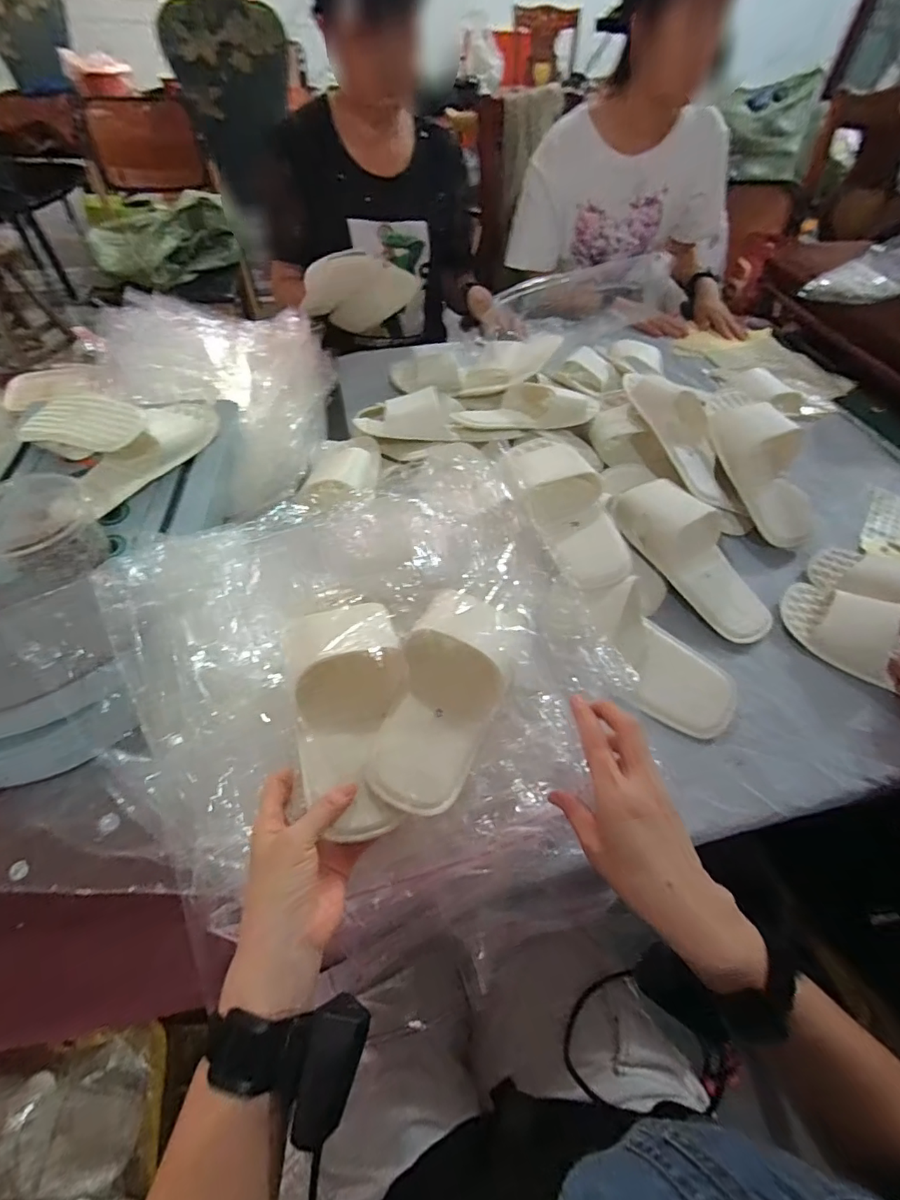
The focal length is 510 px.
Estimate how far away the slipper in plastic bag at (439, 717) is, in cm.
45.2
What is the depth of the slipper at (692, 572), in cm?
64.0
